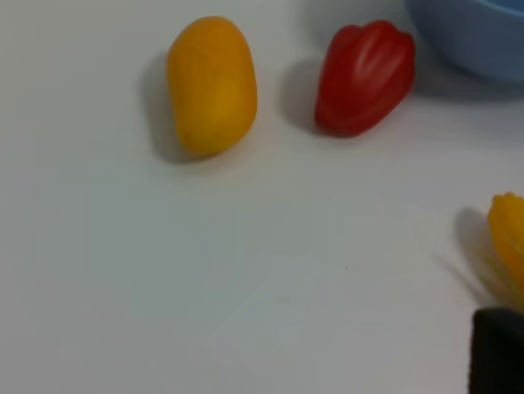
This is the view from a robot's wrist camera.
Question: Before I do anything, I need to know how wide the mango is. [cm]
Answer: 5cm

